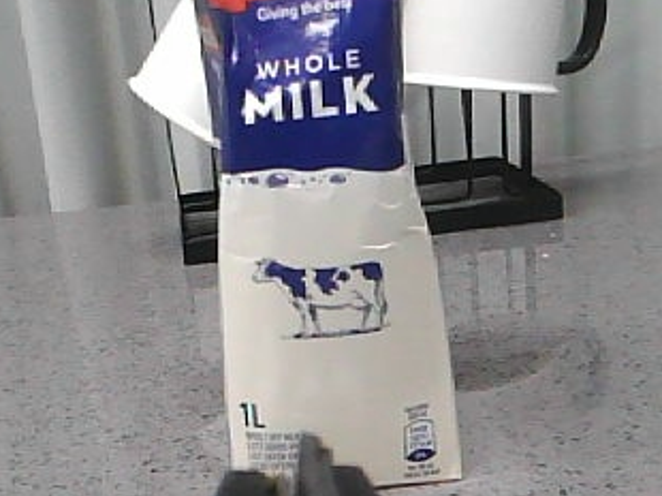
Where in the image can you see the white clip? Not found.
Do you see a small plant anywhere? No.
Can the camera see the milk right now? Yes.
